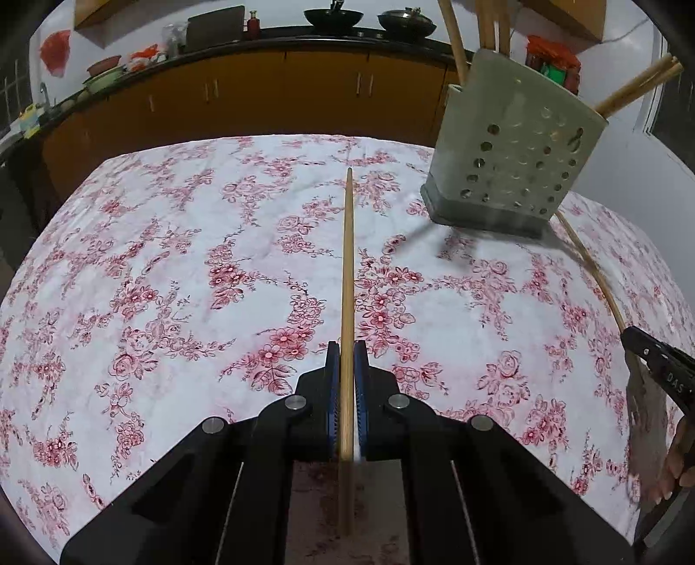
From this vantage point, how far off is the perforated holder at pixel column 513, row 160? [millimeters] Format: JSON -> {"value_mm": 156}
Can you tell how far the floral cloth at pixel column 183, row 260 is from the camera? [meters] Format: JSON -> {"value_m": 0.158}
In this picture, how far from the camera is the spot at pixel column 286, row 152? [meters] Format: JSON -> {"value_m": 0.261}
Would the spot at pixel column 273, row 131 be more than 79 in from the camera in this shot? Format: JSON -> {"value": false}
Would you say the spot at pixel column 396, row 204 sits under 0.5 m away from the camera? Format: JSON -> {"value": true}
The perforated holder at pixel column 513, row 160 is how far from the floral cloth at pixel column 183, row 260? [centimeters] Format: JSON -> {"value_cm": 24.7}
